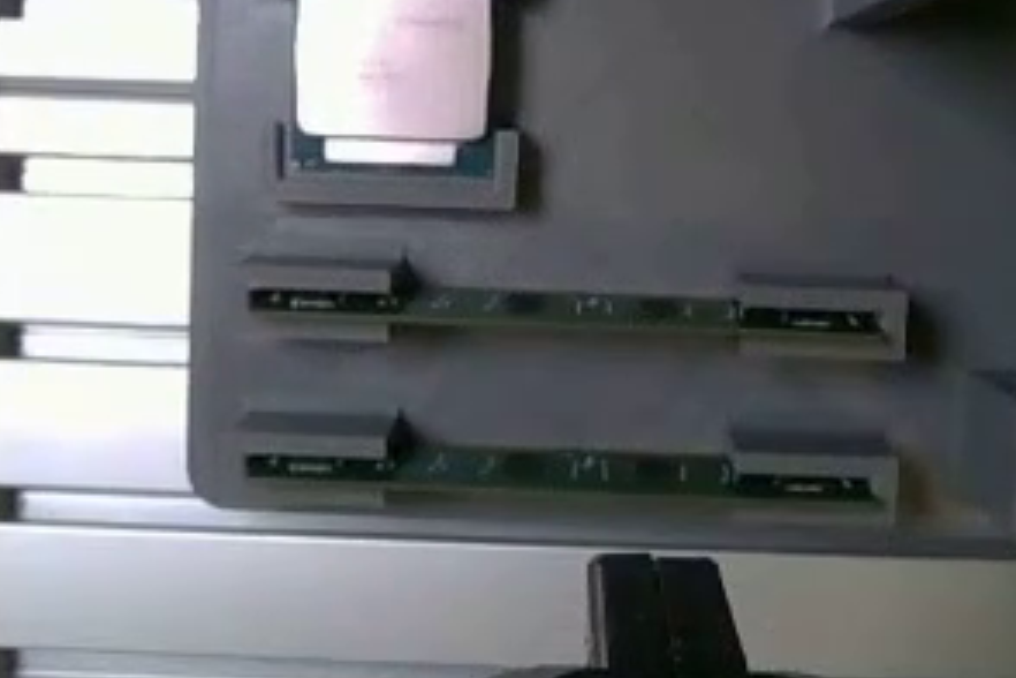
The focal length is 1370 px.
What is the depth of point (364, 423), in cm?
30.7
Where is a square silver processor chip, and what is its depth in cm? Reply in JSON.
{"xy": [388, 36], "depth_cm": 29.7}
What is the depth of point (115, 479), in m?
0.329
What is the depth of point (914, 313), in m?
0.311
